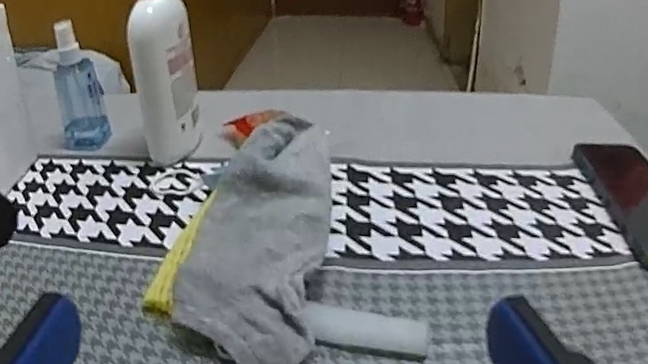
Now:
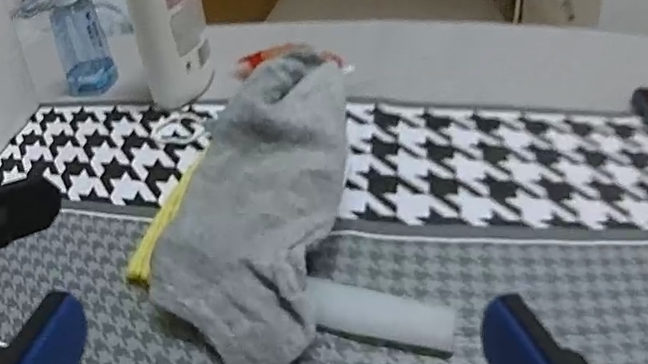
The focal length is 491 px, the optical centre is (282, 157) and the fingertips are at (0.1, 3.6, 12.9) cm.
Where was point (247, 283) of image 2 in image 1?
[256, 304]
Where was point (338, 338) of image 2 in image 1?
[331, 349]
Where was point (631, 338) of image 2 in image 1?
[573, 342]
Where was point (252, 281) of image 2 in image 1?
[260, 302]
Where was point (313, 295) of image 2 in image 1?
[310, 315]
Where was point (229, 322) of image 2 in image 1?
[243, 335]
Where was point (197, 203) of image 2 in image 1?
[209, 240]
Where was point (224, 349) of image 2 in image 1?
[239, 356]
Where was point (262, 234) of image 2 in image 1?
[267, 265]
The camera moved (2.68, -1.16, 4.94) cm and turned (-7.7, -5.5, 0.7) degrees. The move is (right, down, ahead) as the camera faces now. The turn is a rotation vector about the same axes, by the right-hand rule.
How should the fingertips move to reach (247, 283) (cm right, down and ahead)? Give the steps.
In image 1: (256, 304)
Lens distortion: small
Corrected for the turn = (256, 304) rotated by (7.7, 5.5, -0.7) degrees = (305, 234)
Disparity in x = 305 - 247 = 58 px
Pixels from centre = 305 - 282 = 23 px
Depth = (focal length * move right - pixels from centre * move ahead) / disparity = (491 * 2.68 - 23 * 4.94) / 58 = (1315.88 - 113.62) / 58 = 1202.26 / 58 = 20.7 cm
Right of the camera = (x - centre x) * depth / focal length = (247 - 282) * 20.7 / 491 = -1.5 cm
Down from the camera = (y - centre y) * depth / focal length = (283 - 157) * 20.7 / 491 = 5.3 cm
Offset = (right, down, depth) - fingertips = (-1.5, 5.3, 20.7) - (0.1, 3.6, 12.9) = (-1.6, 1.7, 7.8) cm
Is that point where the fingertips would close? no
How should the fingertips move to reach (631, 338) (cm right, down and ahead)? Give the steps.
In image 1: (573, 342)
Lens distortion: large, but it mostly cancels out here
Corrected for the turn = (573, 342) rotated by (7.7, 5.5, -0.7) degrees = (629, 275)
Disparity in y = 275 - 338 = -63 px
Pixels from centre = 275 - 157 = 118 px
Depth = (focal length * move down - pixels from centre * move ahead) / disparity = (491 * (-1.16) - 118 * 4.94) / (-63) = (-569.56 - 582.92) / (-63) = -1152.48 / (-63) = 18.3 cm
Right of the camera ~ 17.1 cm
Down from the camera ~ 8.9 cm
Offset = (right, down, depth) - fingertips = (17.1, 8.9, 18.3) - (0.1, 3.6, 12.9) = (17.0, 5.3, 5.4) cm
Is that point where the fingertips would close? no
